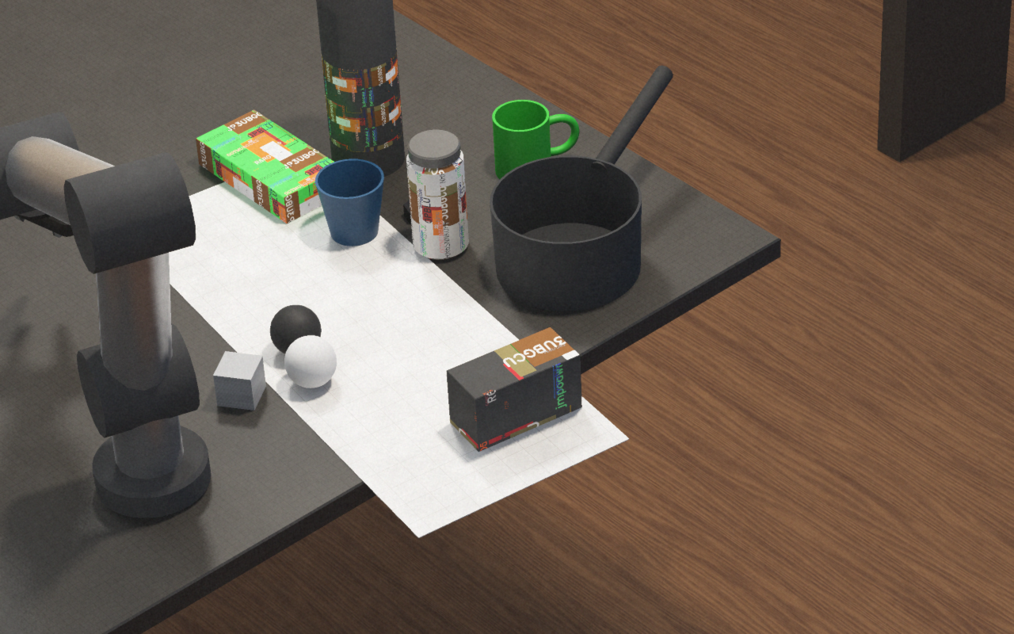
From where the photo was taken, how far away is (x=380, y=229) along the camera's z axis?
3422 mm

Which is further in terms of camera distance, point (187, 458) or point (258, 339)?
point (258, 339)

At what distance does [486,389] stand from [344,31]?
0.536 metres

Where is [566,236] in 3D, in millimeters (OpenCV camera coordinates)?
(68, -92, 3390)

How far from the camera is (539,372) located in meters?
3.085

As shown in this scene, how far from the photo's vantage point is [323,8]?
3377mm

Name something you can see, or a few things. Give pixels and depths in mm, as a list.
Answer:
- box (514, 389): 3077 mm
- cube (239, 380): 3150 mm

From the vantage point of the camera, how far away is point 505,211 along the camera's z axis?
3.354 metres

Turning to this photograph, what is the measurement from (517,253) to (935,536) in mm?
1080

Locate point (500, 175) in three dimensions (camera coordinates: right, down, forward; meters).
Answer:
(-0.008, -0.167, 3.487)

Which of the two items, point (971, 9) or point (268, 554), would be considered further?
point (971, 9)

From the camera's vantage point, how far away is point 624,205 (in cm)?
335.3

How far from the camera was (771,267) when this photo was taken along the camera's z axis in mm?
4594

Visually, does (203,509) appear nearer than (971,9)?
Yes

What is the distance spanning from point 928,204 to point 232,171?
1.578m

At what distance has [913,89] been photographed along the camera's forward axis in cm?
473.1

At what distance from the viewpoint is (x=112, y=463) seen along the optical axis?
305.7 centimetres

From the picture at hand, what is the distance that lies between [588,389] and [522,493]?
24.9 cm
